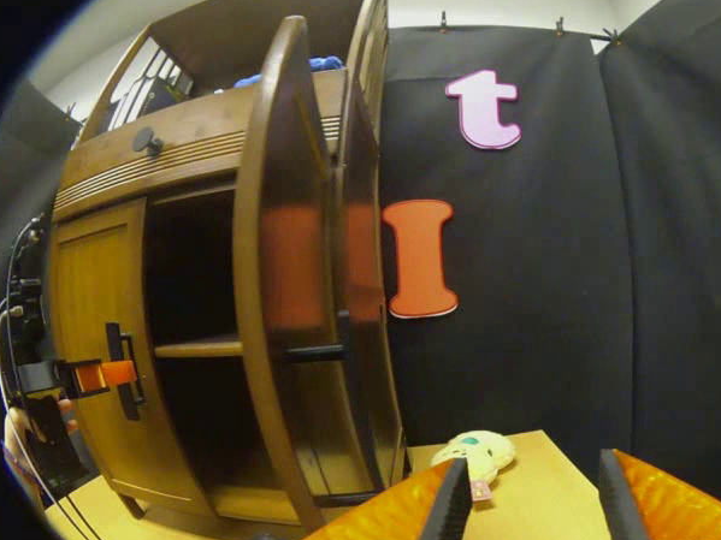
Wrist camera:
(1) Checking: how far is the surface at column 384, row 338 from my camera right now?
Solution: Its depth is about 0.824 metres.
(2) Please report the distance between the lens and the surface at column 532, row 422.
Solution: Roughly 0.902 metres from the viewpoint.
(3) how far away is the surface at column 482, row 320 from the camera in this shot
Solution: About 0.966 metres.
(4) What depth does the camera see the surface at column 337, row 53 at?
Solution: The surface at column 337, row 53 sits about 0.884 metres away.
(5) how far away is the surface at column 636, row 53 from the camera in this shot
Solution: The surface at column 636, row 53 sits about 0.826 metres away.
